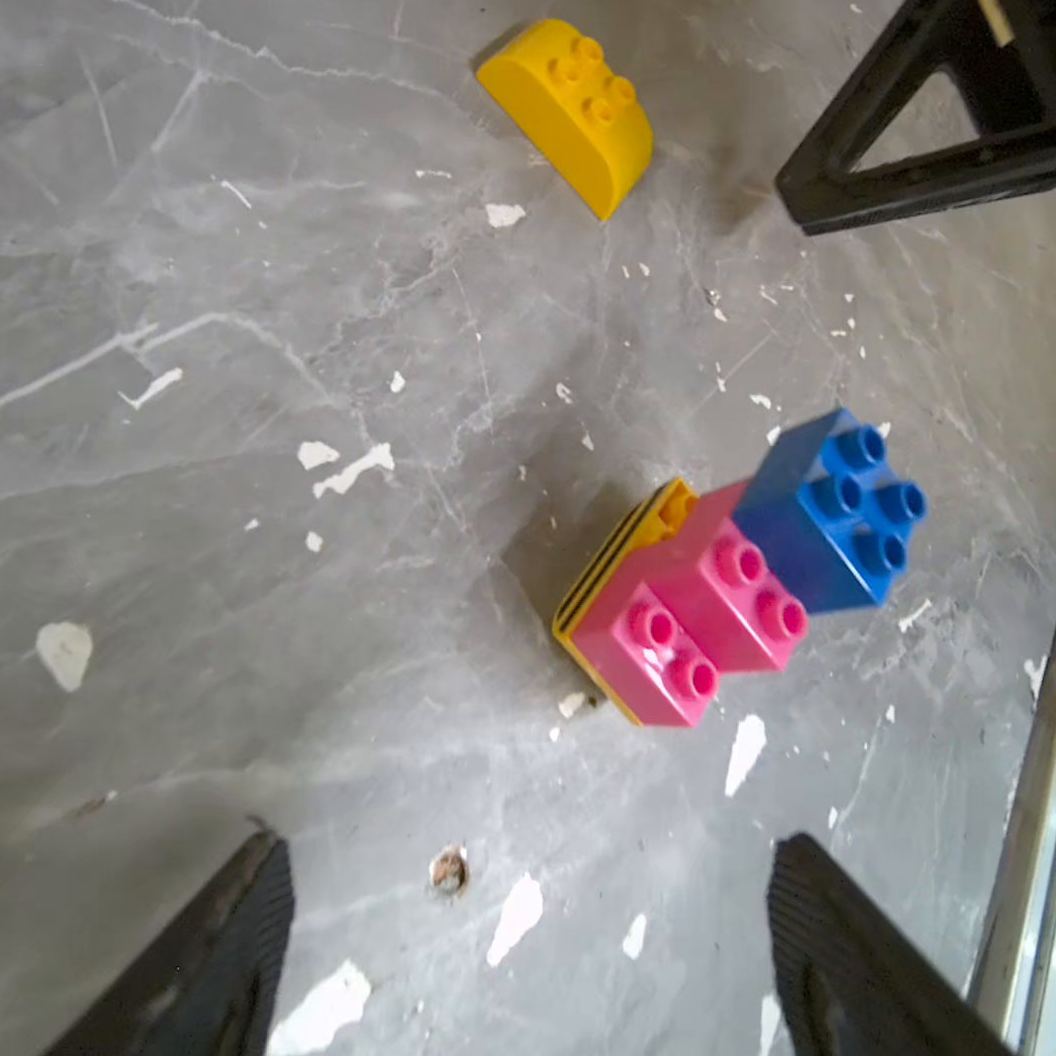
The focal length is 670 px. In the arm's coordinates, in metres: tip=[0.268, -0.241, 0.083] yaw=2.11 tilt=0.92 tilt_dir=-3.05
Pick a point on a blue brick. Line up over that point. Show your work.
Blue brick: at (838, 513)
Spot straight below the gripper: (366, 821)
Error right in the image: about 0.071 m
Error up in the image: about 0.058 m
Image right, in the arm's axes = (cos(yaw), sin(yaw)) = (cos(2.11), sin(2.11)) = (-0.513, 0.858)
Image up, in the arm's axes = (-sin(yaw), cos(yaw)) = (-0.858, -0.513)
Move = error right * image right + error up * image up = 0.071 * (-0.513, 0.858) + 0.058 * (-0.858, -0.513) = (-0.086, 0.031) m
Target = tip + move = (0.268, -0.241) + (-0.086, 0.031) = (0.182, -0.210) m
Distance to move = sqrt((-0.086)^2 + 0.031^2) = 0.091 m
Already lined up (within 0.02 m)? 0.091 >= 0.02, so no
